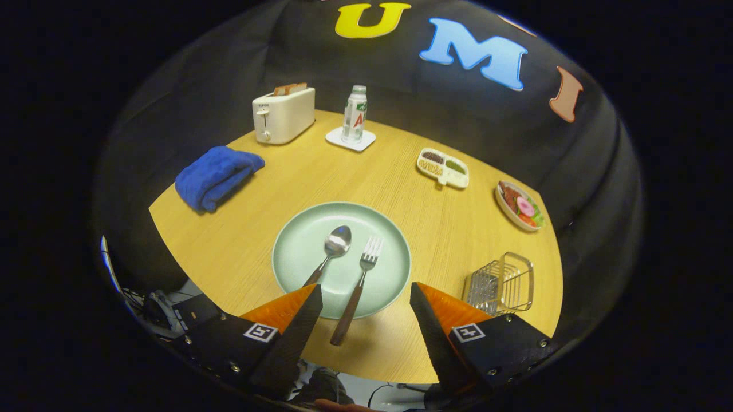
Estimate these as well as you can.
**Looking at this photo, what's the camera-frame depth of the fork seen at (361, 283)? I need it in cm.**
24.3 cm

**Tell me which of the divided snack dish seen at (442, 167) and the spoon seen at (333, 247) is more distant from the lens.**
The divided snack dish

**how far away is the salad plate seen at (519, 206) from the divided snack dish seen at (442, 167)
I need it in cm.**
26.3 cm

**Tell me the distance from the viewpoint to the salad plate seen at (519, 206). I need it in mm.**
416 mm

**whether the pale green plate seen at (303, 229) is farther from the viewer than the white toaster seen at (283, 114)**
No

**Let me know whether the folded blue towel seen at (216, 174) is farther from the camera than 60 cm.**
No

